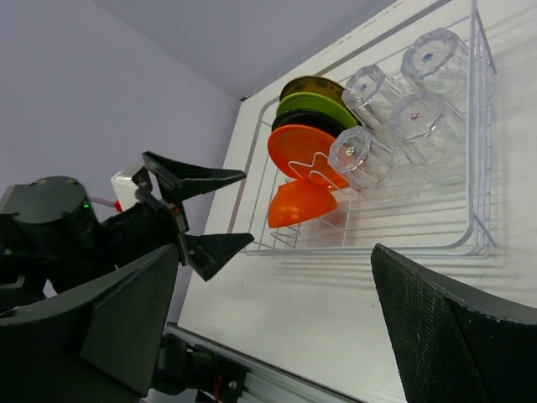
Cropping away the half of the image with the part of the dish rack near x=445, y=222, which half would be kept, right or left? Left.
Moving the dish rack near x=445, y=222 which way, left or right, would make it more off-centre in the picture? Right.
